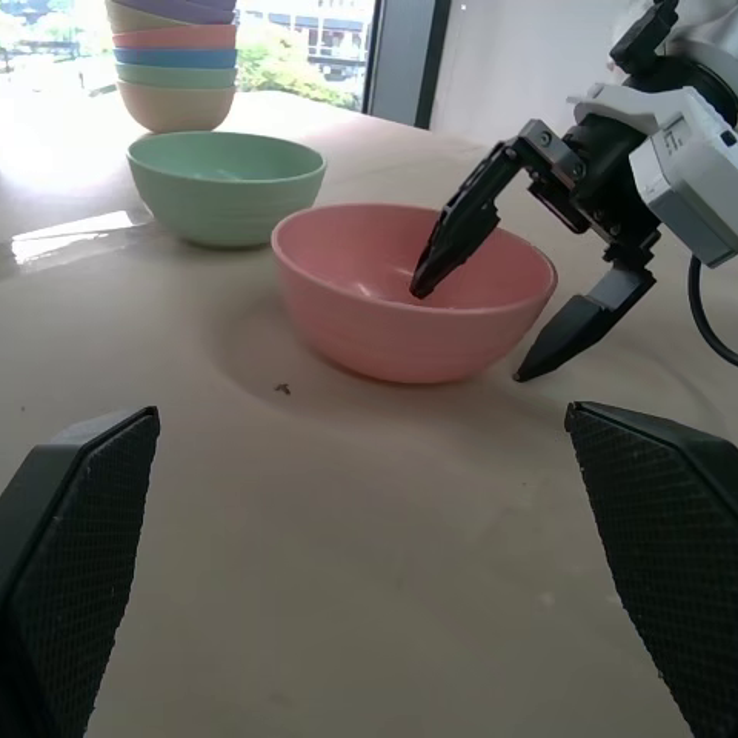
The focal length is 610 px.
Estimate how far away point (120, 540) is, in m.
0.08
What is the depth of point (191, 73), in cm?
59.7
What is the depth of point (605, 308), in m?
0.28
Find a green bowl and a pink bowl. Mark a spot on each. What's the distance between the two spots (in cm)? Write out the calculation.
Green bowl: pixel (132, 73), depth ~ 60.1 cm
Pink bowl: pixel (345, 257), depth ~ 33.2 cm
Gap in the image plane ~ 30.4 cm
Depth gap = 60.1 - 33.2 = 26.9 cm
Total distance = sqrt(gap in the image plane**2 + depth gap**2) = sqrt(30.4**2 + 26.9**2) = 40.6 cm
